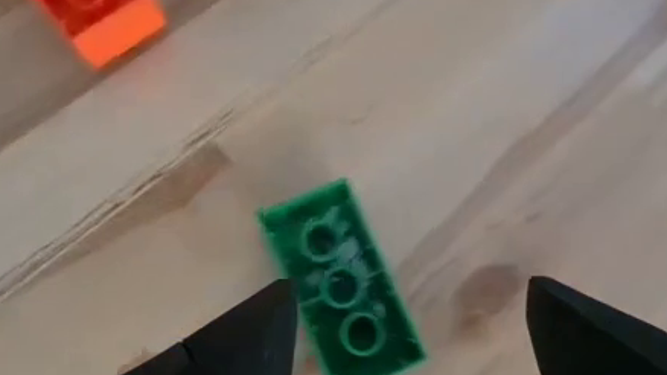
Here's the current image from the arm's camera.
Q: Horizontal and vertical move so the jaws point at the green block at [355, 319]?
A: left 1.5 cm and down 2.9 cm
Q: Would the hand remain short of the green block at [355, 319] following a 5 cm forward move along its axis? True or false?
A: false
